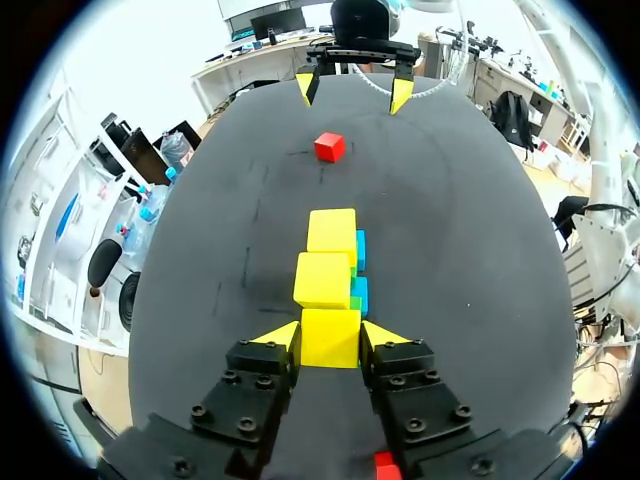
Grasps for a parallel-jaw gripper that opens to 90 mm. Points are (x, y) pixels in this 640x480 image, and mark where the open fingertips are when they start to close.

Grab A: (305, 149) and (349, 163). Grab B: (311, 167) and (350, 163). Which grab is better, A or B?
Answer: A

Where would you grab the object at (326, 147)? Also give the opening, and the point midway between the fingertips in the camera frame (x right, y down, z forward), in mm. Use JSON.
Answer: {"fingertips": [[312, 152], [349, 149]], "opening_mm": 55, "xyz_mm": [1, -137, 288]}

